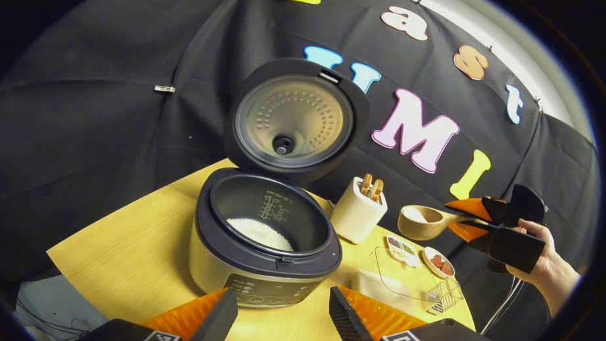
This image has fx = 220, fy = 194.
Pixel 439,275 is how far from the camera in cm? Reply in plain English. -> Somewhere near 61.6 cm.
Pixel 317,284 is how far from the camera in cm? Reply in plain English. -> Somewhere near 24.6 cm.
Pixel 152,267 is how far from the camera in cm? Reply in plain English. -> Somewhere near 24.1 cm.
Pixel 238,259 is how far from the camera in cm? Reply in plain English. -> Somewhere near 19.7 cm.
Pixel 419,137 is how far from the camera in cm? Reply in plain English. -> Somewhere near 79.6 cm.
Pixel 419,143 is how far from the camera in cm? Reply in plain English. -> Somewhere near 80.3 cm.
At what distance from the camera does pixel 182,244 appear in cm? Reply in plain English. -> Depth: 32.3 cm.
In three-dimensional space, how far apart are pixel 419,143 and pixel 238,259 in cm? Reply in plain English. -> Approximately 86.7 cm.
